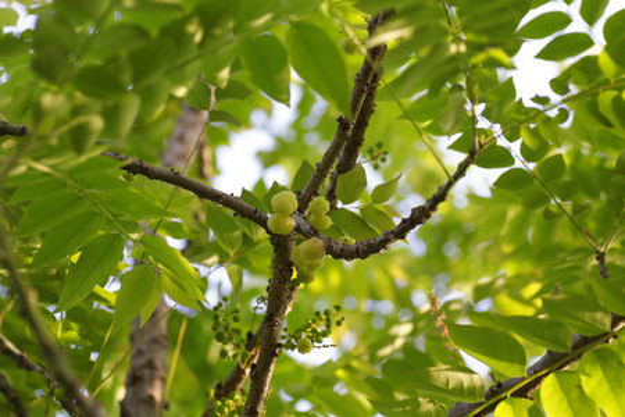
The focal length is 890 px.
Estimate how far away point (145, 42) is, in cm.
43.1
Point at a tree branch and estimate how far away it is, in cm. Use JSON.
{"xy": [346, 127], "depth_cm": 55.0}
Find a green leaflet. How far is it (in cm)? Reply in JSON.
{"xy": [320, 63], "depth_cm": 48.8}
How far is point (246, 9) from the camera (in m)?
0.466
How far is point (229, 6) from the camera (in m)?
0.447
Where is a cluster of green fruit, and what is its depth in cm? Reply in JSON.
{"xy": [228, 331], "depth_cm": 64.1}
